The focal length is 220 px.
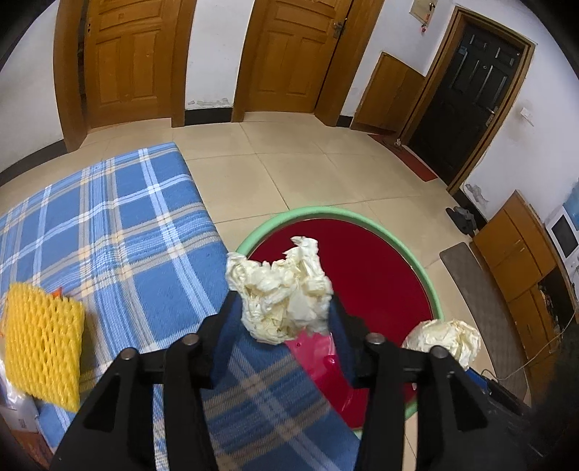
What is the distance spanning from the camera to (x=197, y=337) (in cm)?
7.5

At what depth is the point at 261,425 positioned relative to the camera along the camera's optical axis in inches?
3.93

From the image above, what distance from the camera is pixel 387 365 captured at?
0.061 m

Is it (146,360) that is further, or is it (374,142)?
(374,142)

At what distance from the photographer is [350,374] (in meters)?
0.068

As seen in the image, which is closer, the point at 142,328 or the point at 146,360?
the point at 146,360

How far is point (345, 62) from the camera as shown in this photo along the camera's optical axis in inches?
55.85

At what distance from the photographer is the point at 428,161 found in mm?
2037

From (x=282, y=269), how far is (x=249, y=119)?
178.0 cm

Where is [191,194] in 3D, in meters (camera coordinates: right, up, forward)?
(-0.093, 0.045, 0.202)

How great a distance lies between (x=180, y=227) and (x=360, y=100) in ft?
7.158

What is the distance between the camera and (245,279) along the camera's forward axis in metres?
0.124

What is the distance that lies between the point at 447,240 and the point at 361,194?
70.7cm

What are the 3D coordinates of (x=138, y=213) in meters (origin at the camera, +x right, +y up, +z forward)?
(-0.137, 0.024, 0.173)

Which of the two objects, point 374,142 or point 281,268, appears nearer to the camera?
point 281,268

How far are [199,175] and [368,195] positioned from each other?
3.209ft

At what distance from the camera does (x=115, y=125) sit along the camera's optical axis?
4.004ft

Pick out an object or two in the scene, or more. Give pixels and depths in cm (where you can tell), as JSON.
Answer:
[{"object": "blue plaid counter", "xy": [119, 232], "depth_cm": 15.6}, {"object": "yellow foam net sleeve", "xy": [42, 339]}, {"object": "dark door", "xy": [467, 94]}, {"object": "crumpled paper ball", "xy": [280, 295], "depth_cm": 11.7}, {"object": "red bin", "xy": [362, 275], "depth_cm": 29.4}]
